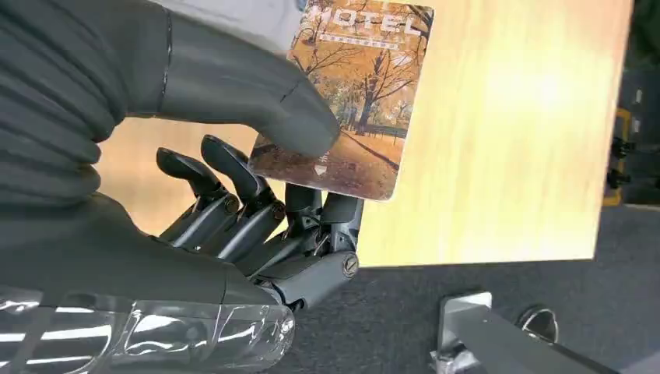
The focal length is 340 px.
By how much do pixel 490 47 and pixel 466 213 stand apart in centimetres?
15.5

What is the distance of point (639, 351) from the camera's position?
2.123 meters

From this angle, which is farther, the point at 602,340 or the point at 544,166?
the point at 602,340

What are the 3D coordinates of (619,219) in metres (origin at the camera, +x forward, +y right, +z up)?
(1.792, 1.554, -0.158)

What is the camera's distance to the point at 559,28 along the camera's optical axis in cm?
34.9

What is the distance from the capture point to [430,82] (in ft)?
0.922

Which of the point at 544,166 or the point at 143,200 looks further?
the point at 544,166

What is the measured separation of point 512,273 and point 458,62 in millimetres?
1416

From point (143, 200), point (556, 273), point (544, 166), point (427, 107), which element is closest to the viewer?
point (143, 200)

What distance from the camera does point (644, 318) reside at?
2085 mm

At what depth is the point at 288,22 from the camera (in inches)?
8.85

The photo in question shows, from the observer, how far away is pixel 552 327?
1640 millimetres

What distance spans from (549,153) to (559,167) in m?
0.027

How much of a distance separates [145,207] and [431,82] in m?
0.234

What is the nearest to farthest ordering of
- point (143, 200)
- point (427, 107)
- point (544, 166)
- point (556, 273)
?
point (143, 200) < point (427, 107) < point (544, 166) < point (556, 273)

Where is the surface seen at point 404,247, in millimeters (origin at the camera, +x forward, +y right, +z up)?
(291, 64, -50)

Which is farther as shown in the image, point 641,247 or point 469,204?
point 641,247

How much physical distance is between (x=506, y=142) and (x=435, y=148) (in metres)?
0.092

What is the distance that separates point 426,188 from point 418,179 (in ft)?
0.041

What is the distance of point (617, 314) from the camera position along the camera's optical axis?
192.6 cm

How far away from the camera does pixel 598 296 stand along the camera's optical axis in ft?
5.917

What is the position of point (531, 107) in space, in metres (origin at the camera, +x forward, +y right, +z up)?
(0.342, 0.207, 0.085)

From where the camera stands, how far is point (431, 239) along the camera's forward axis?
0.303m
